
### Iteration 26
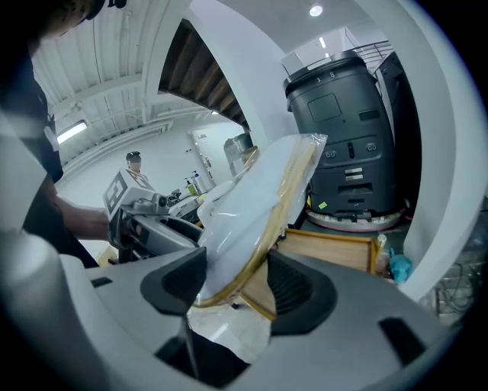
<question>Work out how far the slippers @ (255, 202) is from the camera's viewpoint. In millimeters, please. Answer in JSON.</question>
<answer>{"value_mm": 98}</answer>

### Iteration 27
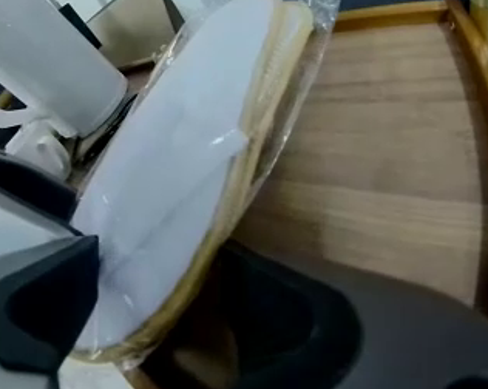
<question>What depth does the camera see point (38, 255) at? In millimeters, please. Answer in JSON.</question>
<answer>{"value_mm": 56}</answer>
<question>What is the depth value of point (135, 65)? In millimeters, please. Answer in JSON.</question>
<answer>{"value_mm": 307}</answer>
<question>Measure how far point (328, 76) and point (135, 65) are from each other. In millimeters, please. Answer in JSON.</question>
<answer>{"value_mm": 303}</answer>
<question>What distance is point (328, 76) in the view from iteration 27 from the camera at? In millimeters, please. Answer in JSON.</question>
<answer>{"value_mm": 158}</answer>
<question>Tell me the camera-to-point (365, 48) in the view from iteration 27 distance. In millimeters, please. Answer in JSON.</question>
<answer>{"value_mm": 153}</answer>
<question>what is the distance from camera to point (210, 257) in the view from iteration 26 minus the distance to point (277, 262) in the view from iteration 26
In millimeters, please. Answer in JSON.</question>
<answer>{"value_mm": 22}</answer>
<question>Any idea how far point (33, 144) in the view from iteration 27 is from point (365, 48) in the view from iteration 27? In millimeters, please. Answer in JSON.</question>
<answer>{"value_mm": 341}</answer>
